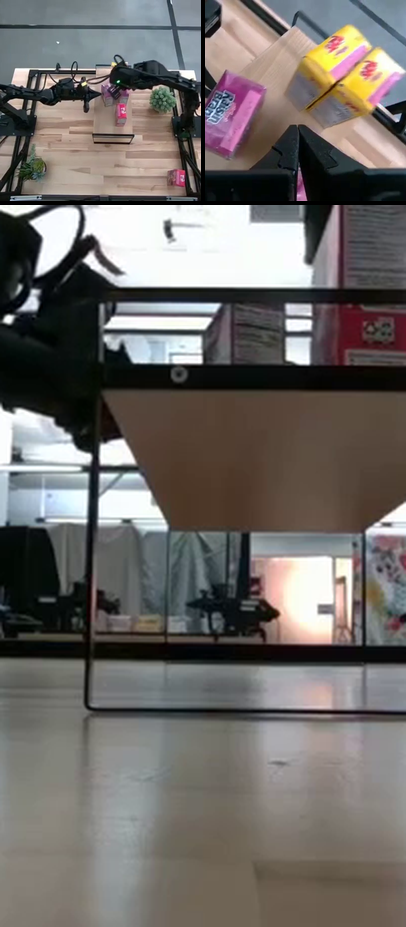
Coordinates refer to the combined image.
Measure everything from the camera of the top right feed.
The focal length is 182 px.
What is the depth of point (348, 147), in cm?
43.7
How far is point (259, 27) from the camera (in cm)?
49.1
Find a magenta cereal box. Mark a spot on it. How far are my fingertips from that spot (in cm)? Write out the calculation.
Where the fingertips would meet: at (299, 131), depth ≈ 10.9 cm
Magenta cereal box: at (226, 114), depth ≈ 15.0 cm
Ahead = object depth - fingertip depth = 15.0 - 10.9 = 4.1 cm
Right of the fingertips ≈ -5.7 cm
Down from the fingertips ≈ -0.7 cm
Total distance = √(ahead² + right² + down²) = √(4.1² + (-5.7)² + (-0.7)²) = 7.1 cm
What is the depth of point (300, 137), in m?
0.087
